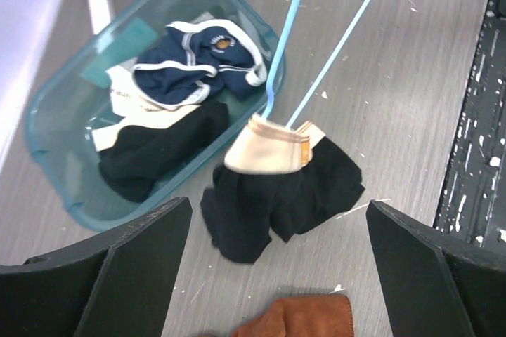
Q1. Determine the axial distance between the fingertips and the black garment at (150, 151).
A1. 191 millimetres

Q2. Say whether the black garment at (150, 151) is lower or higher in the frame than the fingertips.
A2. higher

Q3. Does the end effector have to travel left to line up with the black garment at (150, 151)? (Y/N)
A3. Y

